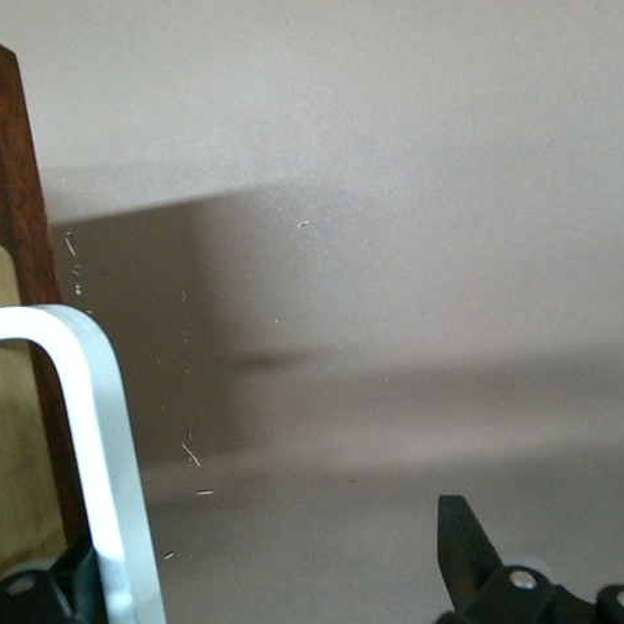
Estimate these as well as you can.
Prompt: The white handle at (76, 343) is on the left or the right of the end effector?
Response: Left

